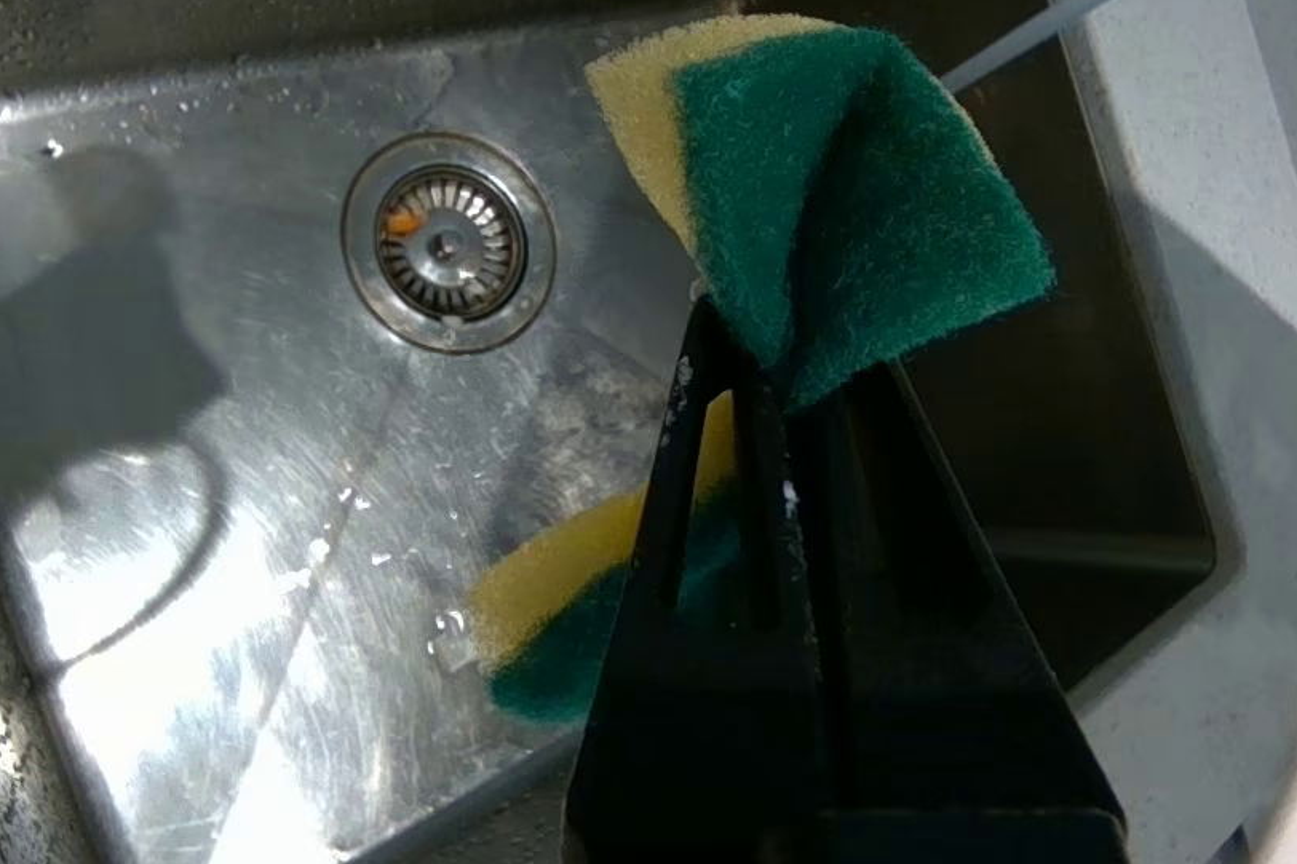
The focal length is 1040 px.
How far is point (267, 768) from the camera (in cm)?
46.1
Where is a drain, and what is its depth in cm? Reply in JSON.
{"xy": [449, 225], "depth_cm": 55.4}
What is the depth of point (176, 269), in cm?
47.6
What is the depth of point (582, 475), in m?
0.573
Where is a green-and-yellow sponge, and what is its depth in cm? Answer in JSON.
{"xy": [825, 186], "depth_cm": 11.4}
